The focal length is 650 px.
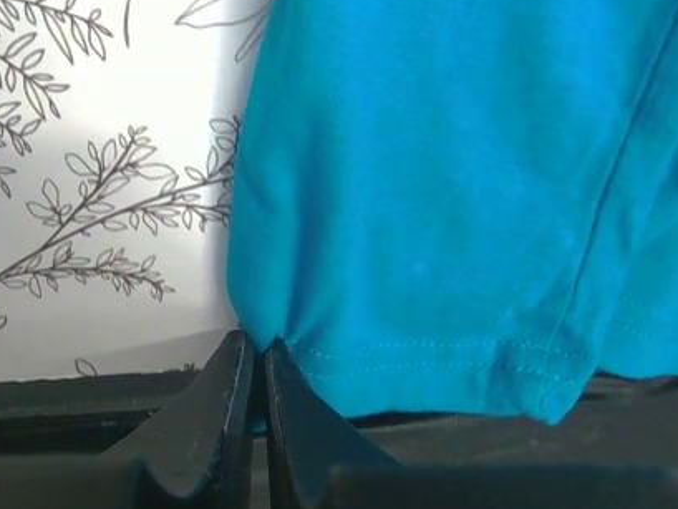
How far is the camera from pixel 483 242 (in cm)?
15.4

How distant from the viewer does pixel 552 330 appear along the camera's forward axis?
17.5 cm

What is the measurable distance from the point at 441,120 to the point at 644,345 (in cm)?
9.9

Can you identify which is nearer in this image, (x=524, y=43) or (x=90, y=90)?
(x=90, y=90)

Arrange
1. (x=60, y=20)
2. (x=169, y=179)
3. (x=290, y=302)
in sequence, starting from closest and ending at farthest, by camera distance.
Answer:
(x=60, y=20), (x=169, y=179), (x=290, y=302)

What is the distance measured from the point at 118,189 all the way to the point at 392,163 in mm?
55

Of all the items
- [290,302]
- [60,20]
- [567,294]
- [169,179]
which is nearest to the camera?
[60,20]

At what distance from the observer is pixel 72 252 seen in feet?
0.406

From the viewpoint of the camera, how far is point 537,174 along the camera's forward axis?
0.151 metres

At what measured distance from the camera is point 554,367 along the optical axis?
180 mm

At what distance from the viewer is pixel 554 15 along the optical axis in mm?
133

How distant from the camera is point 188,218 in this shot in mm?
130

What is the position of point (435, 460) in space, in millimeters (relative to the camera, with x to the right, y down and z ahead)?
(30, 64, 205)

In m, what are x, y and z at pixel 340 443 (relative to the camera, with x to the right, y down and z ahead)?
(0.000, 0.025, 0.085)

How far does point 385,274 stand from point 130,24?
7.5 cm

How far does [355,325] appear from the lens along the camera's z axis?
15.1 cm

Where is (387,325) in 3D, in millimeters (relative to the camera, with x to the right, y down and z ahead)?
(11, 17, 156)

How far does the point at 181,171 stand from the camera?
124 millimetres

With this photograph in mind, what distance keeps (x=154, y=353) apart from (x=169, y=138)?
2.02 inches

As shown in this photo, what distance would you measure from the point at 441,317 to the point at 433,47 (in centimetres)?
6.4

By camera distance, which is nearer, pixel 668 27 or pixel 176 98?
pixel 176 98

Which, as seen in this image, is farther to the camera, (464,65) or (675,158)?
(675,158)

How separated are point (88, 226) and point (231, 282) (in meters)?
0.032
